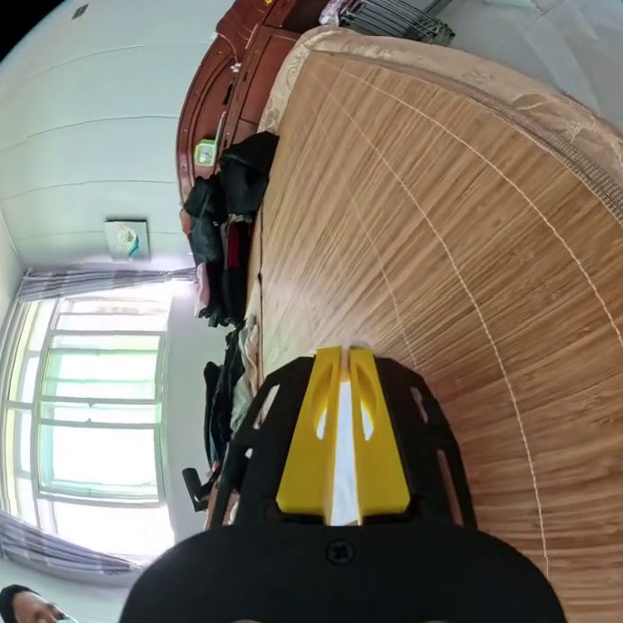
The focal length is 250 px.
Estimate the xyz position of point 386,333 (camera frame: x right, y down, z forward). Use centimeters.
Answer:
(7.1, 1.9, 23.0)

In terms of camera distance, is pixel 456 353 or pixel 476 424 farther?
pixel 456 353

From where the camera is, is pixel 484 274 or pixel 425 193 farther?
pixel 425 193

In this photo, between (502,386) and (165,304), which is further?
(165,304)

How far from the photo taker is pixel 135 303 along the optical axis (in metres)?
2.385

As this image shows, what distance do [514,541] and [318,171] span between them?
0.595 m

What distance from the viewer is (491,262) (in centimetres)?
13.4

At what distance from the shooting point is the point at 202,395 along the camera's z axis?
204.5 centimetres

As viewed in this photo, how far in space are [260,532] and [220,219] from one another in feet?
5.295

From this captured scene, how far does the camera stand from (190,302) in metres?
2.470

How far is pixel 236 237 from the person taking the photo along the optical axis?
4.801 feet

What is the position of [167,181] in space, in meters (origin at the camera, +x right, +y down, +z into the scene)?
(-1.192, -1.103, 1.808)

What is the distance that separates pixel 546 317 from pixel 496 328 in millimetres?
33

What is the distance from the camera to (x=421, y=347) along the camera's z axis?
18.5 cm

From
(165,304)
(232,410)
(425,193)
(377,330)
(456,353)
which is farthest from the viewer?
(165,304)

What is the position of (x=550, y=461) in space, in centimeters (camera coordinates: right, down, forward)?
(12.2, 7.2, 7.4)

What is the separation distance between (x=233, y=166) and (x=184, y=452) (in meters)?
2.084

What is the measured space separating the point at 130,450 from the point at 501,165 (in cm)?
264.1

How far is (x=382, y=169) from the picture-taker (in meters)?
0.265

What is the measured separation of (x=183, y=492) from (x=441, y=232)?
7.794 feet

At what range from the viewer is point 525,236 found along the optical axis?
4.38 inches

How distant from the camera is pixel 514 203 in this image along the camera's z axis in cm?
11.8

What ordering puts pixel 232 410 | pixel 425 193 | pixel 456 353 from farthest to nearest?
1. pixel 232 410
2. pixel 425 193
3. pixel 456 353
